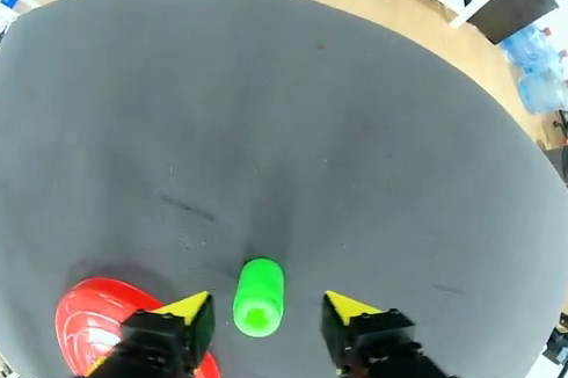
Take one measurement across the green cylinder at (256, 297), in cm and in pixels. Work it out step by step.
Physical size ≈ 2.4 cm
Opposite edges: (235, 297), (283, 297)
Size in pixels = 283 − 235 = 48 px
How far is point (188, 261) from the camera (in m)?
0.157
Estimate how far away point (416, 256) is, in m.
0.156
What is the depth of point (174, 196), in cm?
15.4
